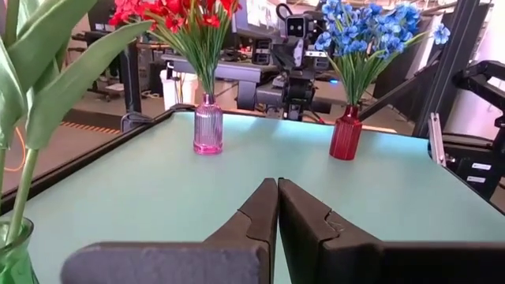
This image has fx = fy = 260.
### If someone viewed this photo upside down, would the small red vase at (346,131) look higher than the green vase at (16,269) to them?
no

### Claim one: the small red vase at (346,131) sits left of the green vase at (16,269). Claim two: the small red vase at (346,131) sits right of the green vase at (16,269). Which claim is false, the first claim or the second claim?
the first claim

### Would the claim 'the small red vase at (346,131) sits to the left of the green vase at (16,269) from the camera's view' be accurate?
no

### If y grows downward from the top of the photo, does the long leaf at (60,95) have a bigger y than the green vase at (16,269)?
no

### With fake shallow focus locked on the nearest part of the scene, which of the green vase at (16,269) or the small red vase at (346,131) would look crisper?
the green vase

